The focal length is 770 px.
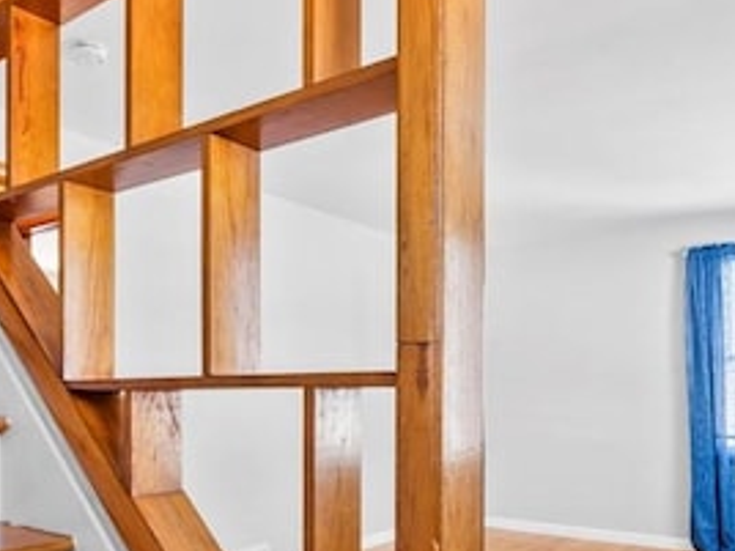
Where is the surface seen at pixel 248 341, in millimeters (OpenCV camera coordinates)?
(-158, 89, 990)

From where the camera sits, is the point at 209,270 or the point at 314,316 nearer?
the point at 209,270

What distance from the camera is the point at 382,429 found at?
5193 millimetres

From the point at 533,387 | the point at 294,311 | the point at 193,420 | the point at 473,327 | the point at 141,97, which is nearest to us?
the point at 473,327

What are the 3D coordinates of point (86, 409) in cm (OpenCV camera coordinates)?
(-43, 21, 114)

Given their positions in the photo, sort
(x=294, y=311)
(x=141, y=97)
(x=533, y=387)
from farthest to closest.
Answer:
(x=533, y=387) > (x=294, y=311) > (x=141, y=97)

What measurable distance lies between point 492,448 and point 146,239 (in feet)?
11.6

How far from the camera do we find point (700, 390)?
5.05 meters

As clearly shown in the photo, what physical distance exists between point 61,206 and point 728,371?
484 cm

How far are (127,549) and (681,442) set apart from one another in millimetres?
4960

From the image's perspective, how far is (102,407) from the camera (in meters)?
1.15

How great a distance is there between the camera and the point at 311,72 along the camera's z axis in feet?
2.94

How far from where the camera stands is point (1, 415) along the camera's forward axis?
126 centimetres

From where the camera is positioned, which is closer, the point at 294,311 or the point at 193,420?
the point at 193,420

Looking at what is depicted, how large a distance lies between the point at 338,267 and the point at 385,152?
1.49m

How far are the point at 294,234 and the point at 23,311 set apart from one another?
3.53 meters

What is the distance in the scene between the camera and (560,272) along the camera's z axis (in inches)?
232

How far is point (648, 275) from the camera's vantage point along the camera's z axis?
550 cm

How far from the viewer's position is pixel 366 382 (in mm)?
824

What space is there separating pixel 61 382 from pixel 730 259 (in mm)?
4845

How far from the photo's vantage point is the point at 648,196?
4699mm

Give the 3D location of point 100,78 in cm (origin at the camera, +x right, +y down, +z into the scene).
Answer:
(-104, -75, 295)

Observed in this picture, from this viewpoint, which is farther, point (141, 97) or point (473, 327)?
point (141, 97)
